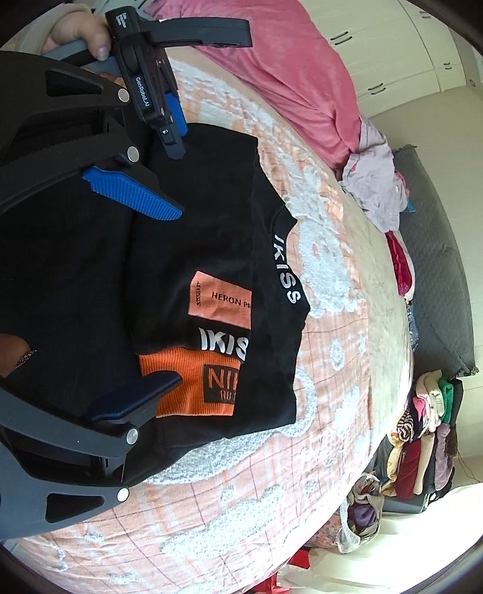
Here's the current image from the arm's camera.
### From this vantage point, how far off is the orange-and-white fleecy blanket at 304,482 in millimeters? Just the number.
256

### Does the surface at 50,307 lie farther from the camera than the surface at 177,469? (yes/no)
no

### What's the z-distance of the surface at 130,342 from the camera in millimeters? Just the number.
148

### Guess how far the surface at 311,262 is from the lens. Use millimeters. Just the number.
381

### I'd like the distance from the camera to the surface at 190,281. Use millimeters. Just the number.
190

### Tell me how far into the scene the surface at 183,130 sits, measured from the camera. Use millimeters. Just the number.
210

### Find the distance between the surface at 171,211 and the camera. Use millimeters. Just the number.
110

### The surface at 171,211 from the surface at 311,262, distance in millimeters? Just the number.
316

